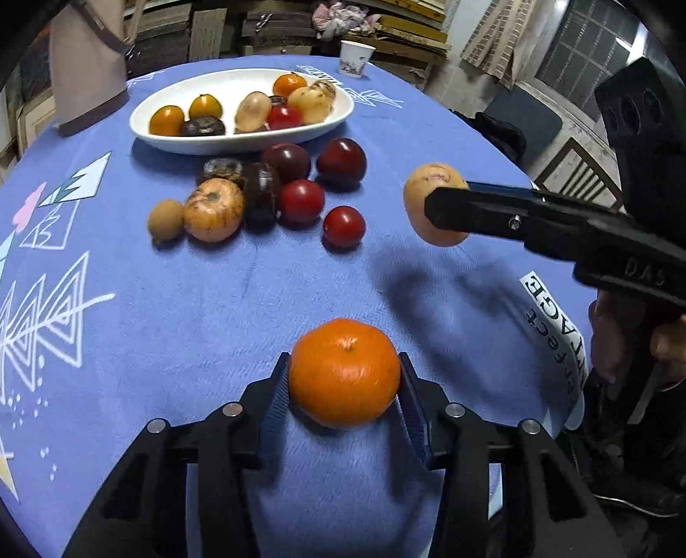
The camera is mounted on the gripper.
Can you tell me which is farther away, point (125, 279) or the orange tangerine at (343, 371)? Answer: Point (125, 279)
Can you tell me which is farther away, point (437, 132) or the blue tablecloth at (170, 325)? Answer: Point (437, 132)
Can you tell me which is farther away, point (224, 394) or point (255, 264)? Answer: Point (255, 264)
